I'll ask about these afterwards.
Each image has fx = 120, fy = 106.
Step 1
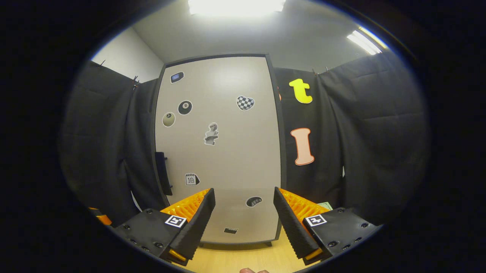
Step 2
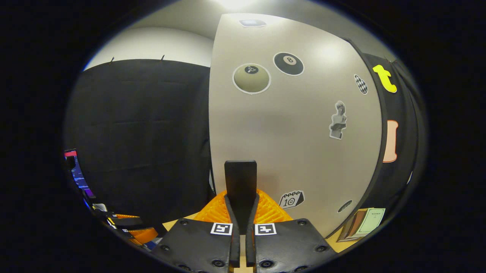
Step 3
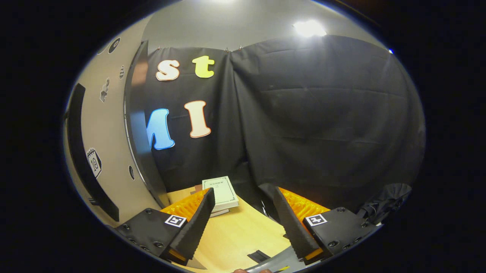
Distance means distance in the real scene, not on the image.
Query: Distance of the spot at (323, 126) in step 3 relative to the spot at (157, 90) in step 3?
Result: 44.3 inches
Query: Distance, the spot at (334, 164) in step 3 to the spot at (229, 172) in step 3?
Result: 33.0 inches
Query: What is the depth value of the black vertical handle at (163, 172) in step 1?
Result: 10.2 inches
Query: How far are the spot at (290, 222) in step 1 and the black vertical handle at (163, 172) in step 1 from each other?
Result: 12.3 inches
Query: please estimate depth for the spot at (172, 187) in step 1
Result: 11.5 inches
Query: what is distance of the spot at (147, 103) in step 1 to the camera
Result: 31.0 inches
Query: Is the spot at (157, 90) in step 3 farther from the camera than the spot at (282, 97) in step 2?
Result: Yes
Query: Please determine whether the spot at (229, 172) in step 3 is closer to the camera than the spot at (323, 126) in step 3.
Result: No
